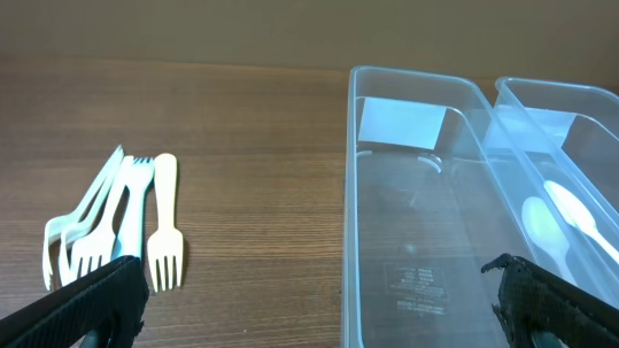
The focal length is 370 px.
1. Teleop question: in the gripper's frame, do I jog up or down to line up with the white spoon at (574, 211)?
down
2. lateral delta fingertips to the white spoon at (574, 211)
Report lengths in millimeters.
242 millimetres right
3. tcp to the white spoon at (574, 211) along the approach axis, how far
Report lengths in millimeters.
220 millimetres
